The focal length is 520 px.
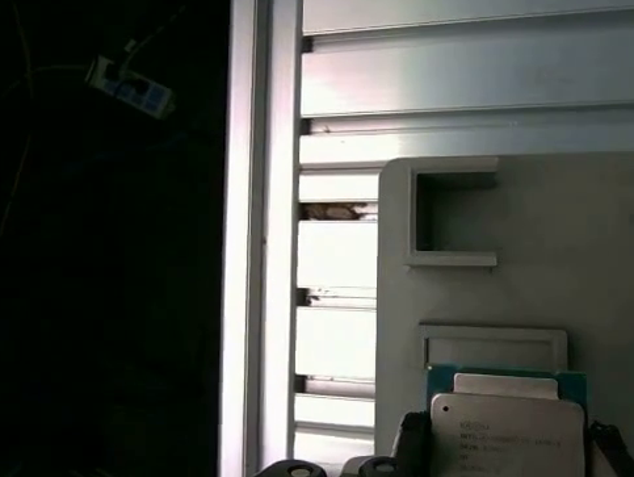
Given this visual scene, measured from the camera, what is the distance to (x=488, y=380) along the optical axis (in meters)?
0.15

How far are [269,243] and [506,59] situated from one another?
5.25 inches

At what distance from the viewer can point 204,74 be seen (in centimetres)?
114.5

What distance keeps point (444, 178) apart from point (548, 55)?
7.8 centimetres

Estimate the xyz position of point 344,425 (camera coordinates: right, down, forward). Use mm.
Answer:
(12, 84, 233)

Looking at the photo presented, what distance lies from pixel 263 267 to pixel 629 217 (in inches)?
6.21

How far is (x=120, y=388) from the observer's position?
1.15m

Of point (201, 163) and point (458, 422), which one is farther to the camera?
point (201, 163)

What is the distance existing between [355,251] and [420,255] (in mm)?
56

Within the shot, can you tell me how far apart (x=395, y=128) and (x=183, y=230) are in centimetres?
94.9

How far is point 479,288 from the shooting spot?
0.21 meters

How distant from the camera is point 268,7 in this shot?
0.26 meters

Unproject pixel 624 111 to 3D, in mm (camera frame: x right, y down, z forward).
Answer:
(126, -52, 209)

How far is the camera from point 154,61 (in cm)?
118.0

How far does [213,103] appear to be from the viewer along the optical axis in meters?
1.13

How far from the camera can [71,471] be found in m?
1.18

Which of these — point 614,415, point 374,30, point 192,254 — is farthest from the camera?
point 192,254

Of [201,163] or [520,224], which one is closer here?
[520,224]

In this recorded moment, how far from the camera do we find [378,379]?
0.22 metres

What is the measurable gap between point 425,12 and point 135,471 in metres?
1.17

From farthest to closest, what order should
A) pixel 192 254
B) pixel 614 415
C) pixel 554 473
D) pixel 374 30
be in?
pixel 192 254, pixel 374 30, pixel 614 415, pixel 554 473

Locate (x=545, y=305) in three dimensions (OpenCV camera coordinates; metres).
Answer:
(0.092, 0.027, 0.206)
